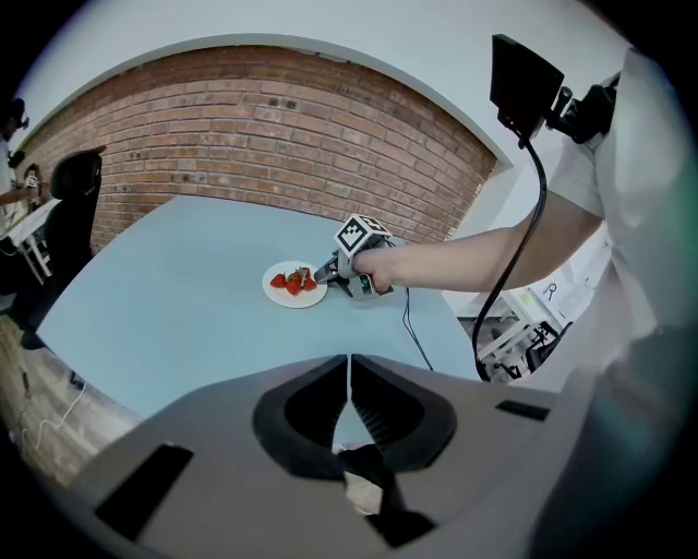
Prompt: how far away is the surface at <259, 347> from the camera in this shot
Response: Around 25 centimeters.

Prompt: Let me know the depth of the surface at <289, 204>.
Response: Around 70 centimeters.

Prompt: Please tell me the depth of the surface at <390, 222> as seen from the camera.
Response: Around 83 centimeters.

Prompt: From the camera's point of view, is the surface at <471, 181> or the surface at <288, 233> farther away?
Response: The surface at <471, 181>.

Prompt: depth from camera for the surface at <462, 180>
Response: Around 71 centimeters.

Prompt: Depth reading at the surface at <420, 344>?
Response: Around 37 centimeters.

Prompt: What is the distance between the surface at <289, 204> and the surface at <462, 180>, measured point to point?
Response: Around 91 centimeters.

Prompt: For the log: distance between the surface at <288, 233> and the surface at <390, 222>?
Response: Around 53 centimeters.

